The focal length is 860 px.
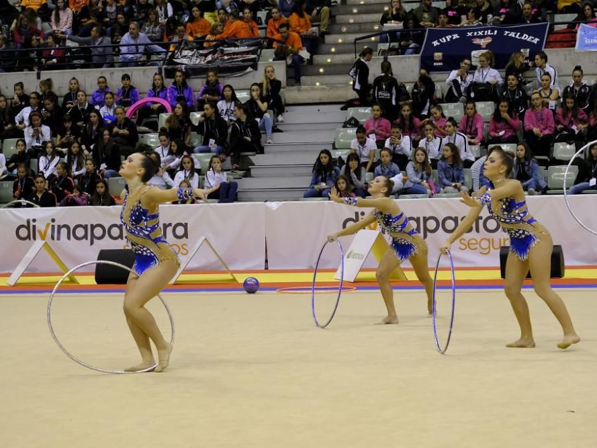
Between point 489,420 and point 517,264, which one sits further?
point 517,264

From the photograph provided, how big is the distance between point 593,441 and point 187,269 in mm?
10529

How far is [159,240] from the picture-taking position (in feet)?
21.0

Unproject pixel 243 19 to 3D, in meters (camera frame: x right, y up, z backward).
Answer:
(-1.28, 4.73, -19.84)

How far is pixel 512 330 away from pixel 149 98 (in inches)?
478

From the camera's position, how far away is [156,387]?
224 inches

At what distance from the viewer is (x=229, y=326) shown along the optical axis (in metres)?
8.51

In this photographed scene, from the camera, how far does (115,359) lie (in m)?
6.81

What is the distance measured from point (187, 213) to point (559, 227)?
19.4 ft

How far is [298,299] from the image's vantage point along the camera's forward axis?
1068 centimetres

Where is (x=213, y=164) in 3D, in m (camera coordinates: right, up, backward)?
(-1.55, 1.07, -15.52)

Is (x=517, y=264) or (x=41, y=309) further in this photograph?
(x=41, y=309)

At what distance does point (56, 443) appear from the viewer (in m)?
4.29

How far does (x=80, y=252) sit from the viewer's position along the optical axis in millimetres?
14141

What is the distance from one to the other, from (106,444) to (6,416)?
1.00 meters

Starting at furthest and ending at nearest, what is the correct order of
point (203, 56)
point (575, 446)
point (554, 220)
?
point (203, 56), point (554, 220), point (575, 446)

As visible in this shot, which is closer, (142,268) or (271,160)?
(142,268)

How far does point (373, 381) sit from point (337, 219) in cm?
815

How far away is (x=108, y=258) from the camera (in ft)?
40.0

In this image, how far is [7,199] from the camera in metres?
17.1

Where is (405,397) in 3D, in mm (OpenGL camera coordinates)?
(653, -1053, -5204)

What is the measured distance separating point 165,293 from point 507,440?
26.3 feet

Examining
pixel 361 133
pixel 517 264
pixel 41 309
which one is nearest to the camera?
pixel 517 264
